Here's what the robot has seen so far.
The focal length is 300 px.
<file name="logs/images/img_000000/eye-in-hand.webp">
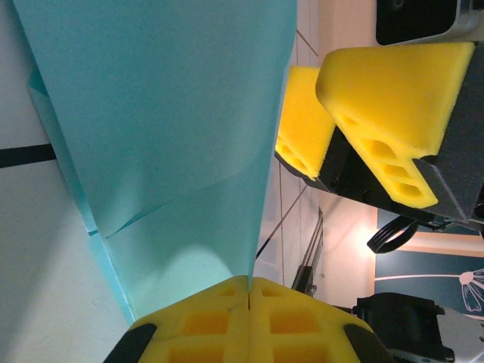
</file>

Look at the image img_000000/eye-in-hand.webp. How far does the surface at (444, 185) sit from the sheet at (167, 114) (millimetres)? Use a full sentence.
The distance of the sheet at (167, 114) from the surface at (444, 185) is about 91 mm.

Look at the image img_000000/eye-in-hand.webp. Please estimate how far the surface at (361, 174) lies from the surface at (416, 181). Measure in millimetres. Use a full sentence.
In the real scene, the surface at (361, 174) and the surface at (416, 181) are separated by 65 mm, point to point.

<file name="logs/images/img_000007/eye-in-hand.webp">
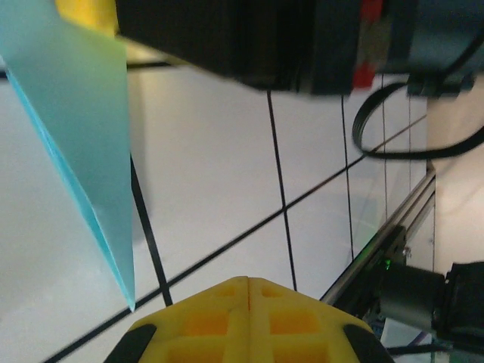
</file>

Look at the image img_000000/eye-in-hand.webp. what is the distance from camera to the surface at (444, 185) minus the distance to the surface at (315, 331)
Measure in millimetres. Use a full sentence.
Along the optical axis, the surface at (444, 185) lies beyond the surface at (315, 331) by 25 mm.

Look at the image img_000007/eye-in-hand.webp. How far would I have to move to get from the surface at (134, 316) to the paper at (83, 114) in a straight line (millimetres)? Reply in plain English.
Straight-line distance, the surface at (134, 316) to the paper at (83, 114): 90 mm.

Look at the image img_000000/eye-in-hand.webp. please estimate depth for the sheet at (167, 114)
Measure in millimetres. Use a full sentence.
From the lens, the sheet at (167, 114) is about 102 mm away.

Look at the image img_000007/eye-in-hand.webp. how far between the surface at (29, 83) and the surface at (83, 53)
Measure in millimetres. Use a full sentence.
The surface at (83, 53) lies at a distance from the surface at (29, 83) of about 22 mm.

